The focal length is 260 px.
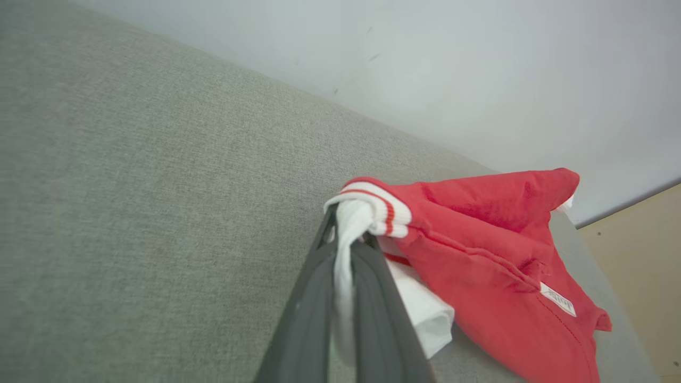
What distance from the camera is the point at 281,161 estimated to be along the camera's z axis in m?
0.178

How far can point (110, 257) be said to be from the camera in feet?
0.336

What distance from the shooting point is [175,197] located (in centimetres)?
12.8

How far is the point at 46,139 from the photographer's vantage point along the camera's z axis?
109mm

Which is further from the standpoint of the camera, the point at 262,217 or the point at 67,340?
the point at 262,217

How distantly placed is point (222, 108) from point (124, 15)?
4.85 inches

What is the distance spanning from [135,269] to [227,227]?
42 millimetres

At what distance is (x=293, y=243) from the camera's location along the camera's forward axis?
5.97 inches

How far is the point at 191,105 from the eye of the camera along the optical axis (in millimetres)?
163

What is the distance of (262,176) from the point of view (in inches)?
6.40

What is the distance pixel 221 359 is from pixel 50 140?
121 millimetres

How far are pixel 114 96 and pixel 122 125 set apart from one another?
21mm

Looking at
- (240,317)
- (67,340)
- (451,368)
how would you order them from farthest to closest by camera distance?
(451,368)
(240,317)
(67,340)

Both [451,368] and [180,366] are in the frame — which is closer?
[180,366]

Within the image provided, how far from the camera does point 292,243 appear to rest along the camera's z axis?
151mm

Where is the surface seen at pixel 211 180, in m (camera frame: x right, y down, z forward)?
(-0.070, -0.001, 0.143)

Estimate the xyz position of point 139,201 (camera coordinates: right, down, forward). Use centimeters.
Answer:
(-9.1, 0.9, 11.8)

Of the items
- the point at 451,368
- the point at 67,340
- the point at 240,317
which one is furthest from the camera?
the point at 451,368

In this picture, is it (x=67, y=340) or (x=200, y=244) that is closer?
(x=67, y=340)

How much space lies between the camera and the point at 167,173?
0.132 metres

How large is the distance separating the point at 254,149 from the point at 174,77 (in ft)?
0.229

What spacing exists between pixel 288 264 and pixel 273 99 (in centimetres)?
13.4

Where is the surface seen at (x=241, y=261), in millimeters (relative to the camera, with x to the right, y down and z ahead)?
(-49, 39, 130)
